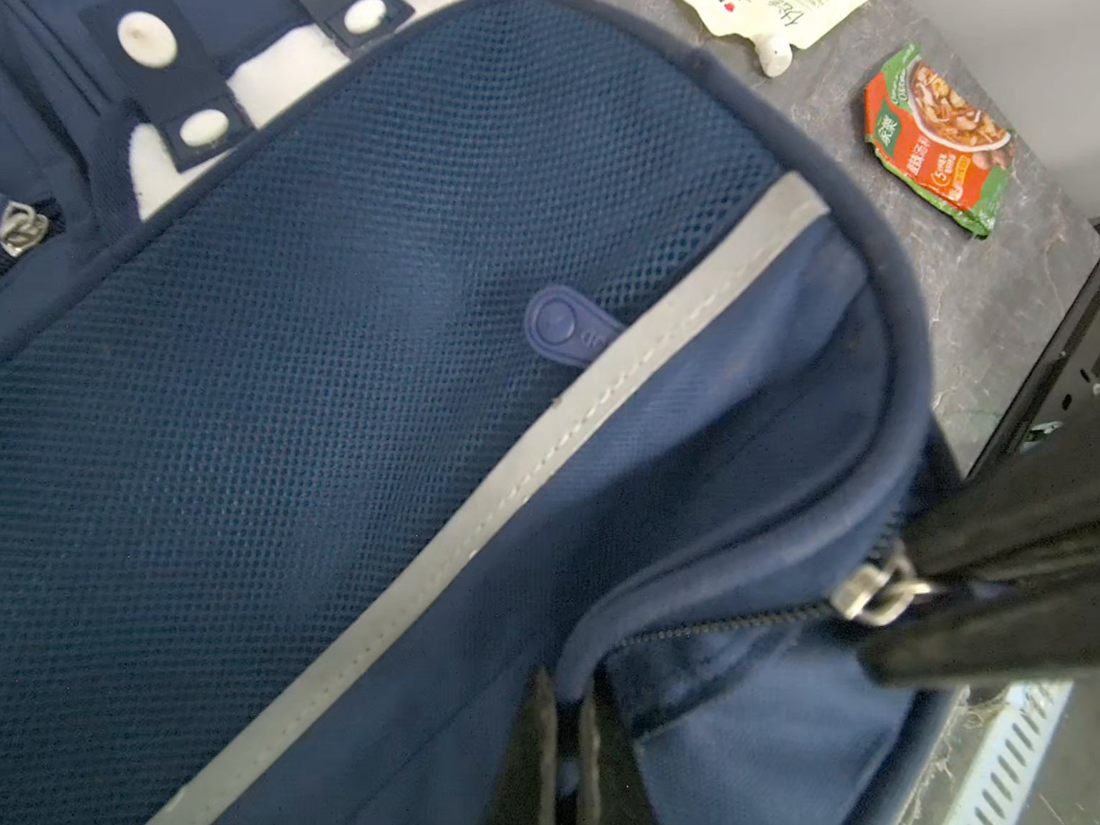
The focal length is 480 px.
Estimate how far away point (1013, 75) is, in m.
0.461
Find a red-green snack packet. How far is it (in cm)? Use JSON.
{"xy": [939, 141], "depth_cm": 39.0}
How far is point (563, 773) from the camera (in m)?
0.069
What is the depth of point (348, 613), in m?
0.104
